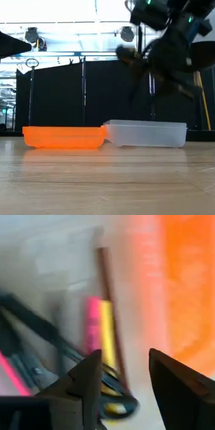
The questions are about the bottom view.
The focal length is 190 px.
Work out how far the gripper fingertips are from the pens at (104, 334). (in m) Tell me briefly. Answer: The gap from the gripper tips to the pens at (104, 334) is around 0.060 m.
